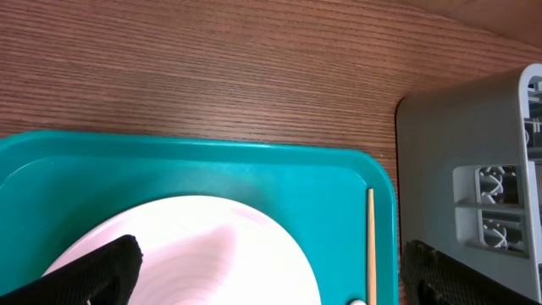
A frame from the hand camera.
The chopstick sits 18.2 cm from the gripper's fingertips.
